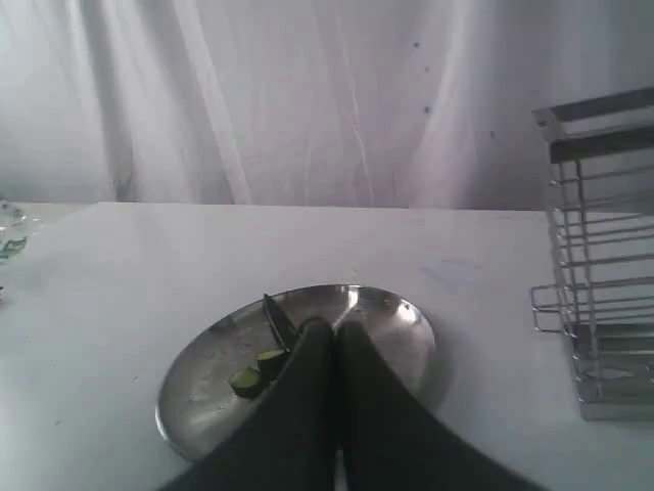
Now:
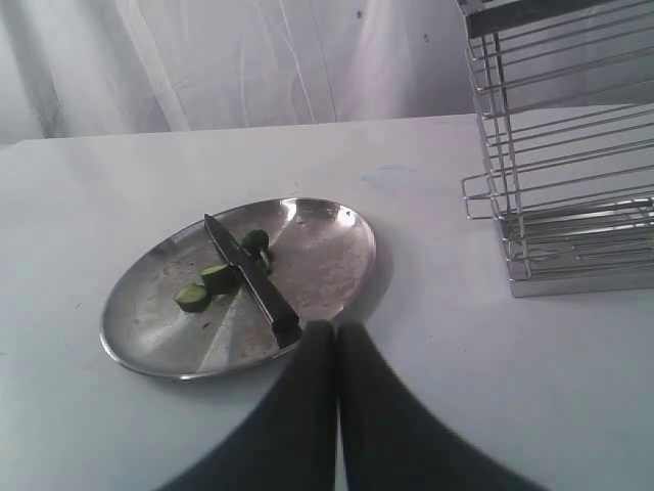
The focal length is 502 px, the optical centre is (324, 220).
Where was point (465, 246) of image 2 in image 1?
[531, 356]
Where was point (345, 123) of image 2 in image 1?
[405, 209]
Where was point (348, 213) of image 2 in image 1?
[407, 307]
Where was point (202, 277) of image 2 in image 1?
[258, 362]
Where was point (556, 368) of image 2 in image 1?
out of view
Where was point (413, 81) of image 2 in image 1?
[476, 174]
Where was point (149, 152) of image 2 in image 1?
[214, 223]
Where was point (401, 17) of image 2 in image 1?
[467, 115]
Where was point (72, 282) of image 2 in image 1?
[131, 351]
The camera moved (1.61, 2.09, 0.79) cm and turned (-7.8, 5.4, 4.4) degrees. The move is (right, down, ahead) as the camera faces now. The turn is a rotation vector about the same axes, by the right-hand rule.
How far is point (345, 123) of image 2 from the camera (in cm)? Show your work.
In image 1: (405, 209)
Lens distortion: small
Without the rotation = (405, 209) rotated by (7.8, -5.4, -4.4) degrees = (354, 136)
Disparity in y = 136 - 123 = 13 px
Pixels from centre = 136 - 220 = -84 px
Depth = (focal length * move down - pixels from centre * move ahead) / disparity = (502 * 2.09 - (-84) * 0.79) / 13 = (1049.18 - (-66.36)) / 13 = 1115.54 / 13 = 85.8 cm
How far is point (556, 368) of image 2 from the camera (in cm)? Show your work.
In image 1: out of view, so can't triangulate
Depth by eye ~ 33.6 cm
